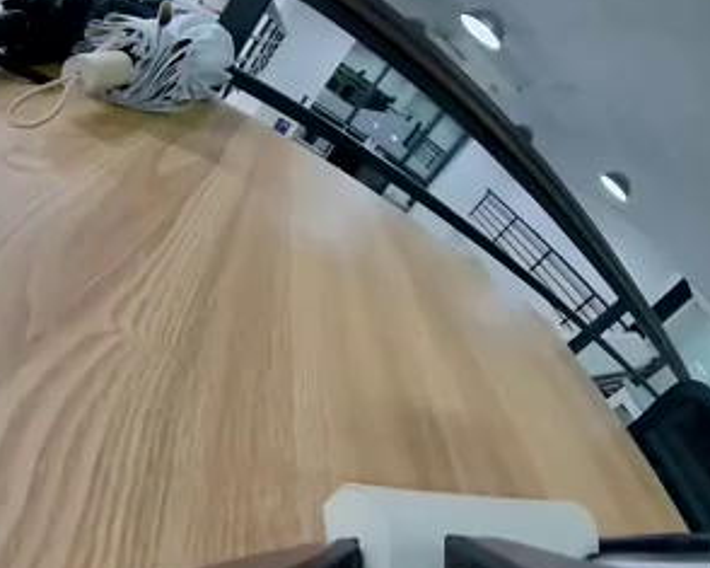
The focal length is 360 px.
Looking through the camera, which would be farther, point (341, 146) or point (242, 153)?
point (341, 146)

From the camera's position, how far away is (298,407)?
158 mm

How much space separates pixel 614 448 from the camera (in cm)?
41.5

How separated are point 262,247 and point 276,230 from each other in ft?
0.113

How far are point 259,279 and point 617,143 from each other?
6035mm

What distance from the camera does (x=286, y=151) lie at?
48.0 cm

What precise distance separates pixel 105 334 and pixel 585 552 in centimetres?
22.4

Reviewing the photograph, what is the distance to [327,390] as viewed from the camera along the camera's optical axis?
0.582 feet

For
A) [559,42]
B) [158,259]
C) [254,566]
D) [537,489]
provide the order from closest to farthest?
1. [254,566]
2. [158,259]
3. [537,489]
4. [559,42]

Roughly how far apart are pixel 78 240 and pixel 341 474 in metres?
0.162

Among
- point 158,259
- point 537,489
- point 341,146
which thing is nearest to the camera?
point 158,259

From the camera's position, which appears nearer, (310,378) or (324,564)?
(324,564)

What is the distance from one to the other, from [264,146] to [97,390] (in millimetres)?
387

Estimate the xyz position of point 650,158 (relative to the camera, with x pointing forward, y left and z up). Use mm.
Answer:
(4039, -3894, 1901)

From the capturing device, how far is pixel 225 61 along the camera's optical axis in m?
0.420

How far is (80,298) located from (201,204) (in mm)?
128

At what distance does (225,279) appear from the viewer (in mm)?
202

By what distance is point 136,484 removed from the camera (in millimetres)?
93

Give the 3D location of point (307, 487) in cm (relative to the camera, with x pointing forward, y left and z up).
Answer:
(12.6, 2.0, -7.7)

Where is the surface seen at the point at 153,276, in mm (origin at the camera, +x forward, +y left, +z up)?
(169, 97, 6)

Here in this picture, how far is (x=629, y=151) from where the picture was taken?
14.227 feet

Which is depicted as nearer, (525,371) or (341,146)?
(525,371)

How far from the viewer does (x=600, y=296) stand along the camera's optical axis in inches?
208.04
